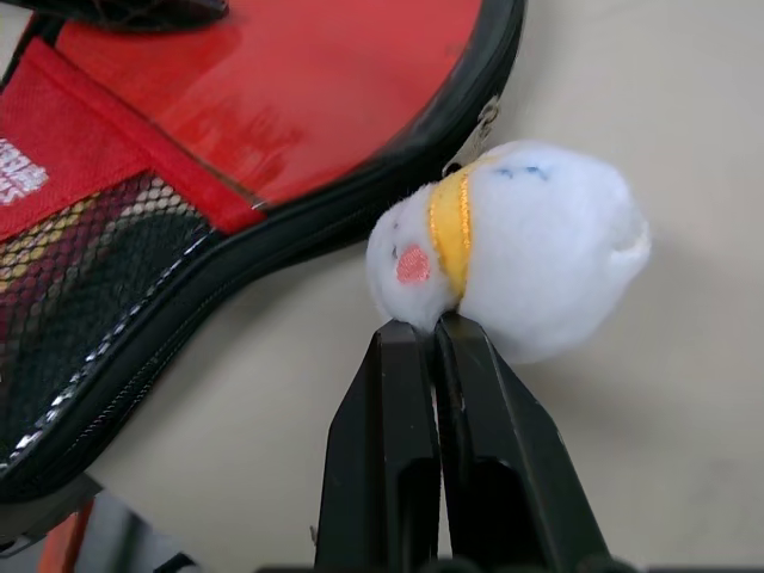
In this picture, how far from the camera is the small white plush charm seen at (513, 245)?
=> From where the picture was taken, the small white plush charm seen at (513, 245) is about 8.5 centimetres away.
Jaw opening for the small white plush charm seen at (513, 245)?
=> The width across the small white plush charm seen at (513, 245) works out to 5.2 centimetres.
